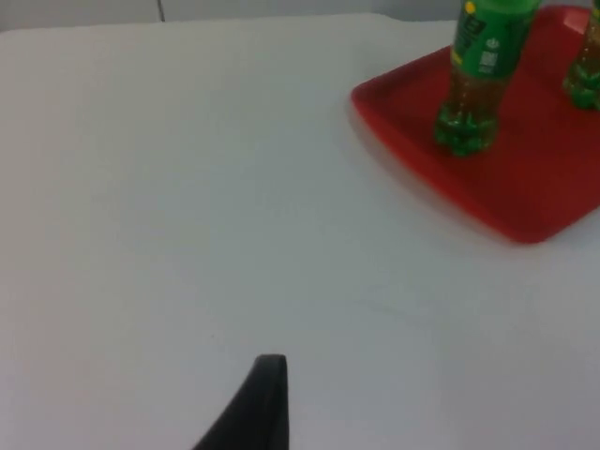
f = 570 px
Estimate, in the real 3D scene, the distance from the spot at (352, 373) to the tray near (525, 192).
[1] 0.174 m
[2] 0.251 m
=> 2
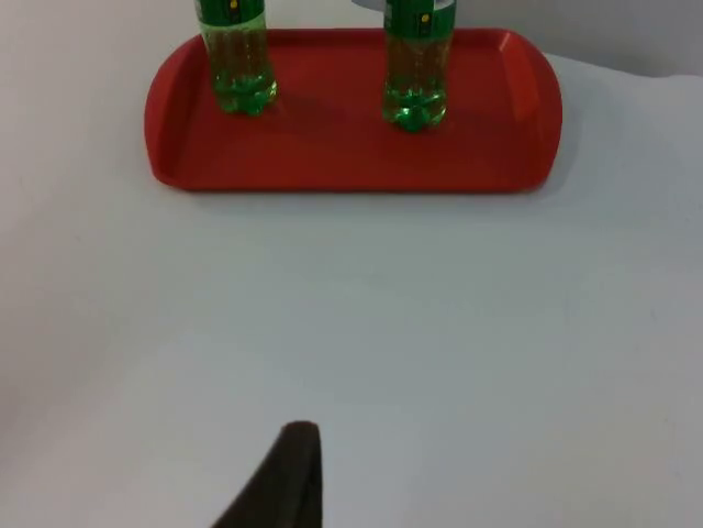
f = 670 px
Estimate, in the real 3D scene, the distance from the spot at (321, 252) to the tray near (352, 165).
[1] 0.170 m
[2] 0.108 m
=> 2
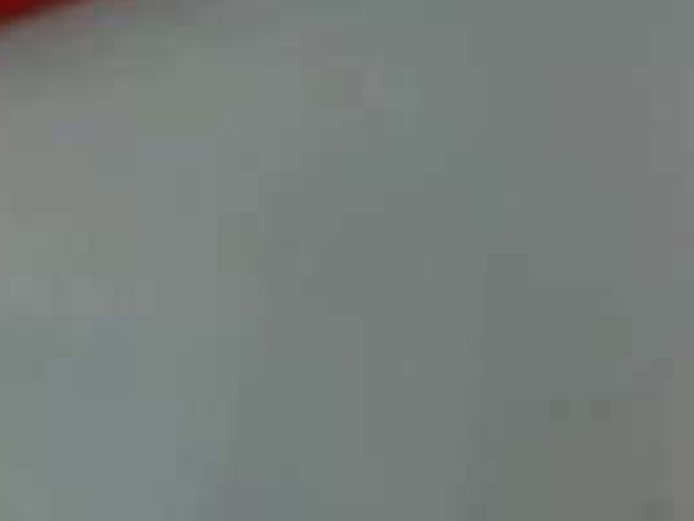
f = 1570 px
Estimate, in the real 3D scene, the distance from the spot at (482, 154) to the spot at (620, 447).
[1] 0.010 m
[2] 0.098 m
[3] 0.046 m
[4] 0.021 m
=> 2
